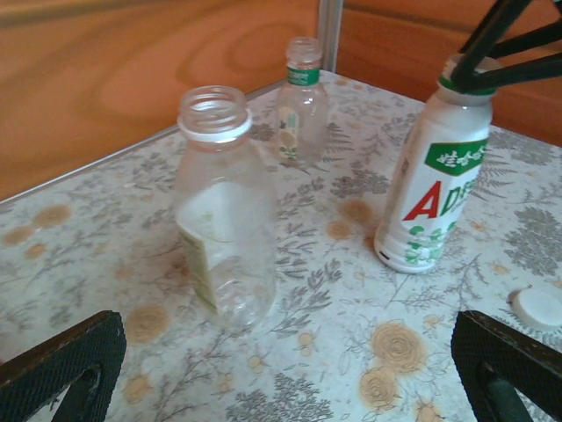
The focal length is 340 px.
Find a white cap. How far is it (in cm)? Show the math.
Position in the image: (537, 308)
Opposite edges: (536, 289), (536, 329)
Size in pixels = 329 - 289 = 40 px
Physical size ≈ 3.8 cm
Depth = focal length × physical size / size in pixels = 340 × 3.8 / 40 = 32.3 cm
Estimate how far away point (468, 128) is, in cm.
23.7
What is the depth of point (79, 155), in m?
0.50
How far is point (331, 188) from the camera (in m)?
0.45
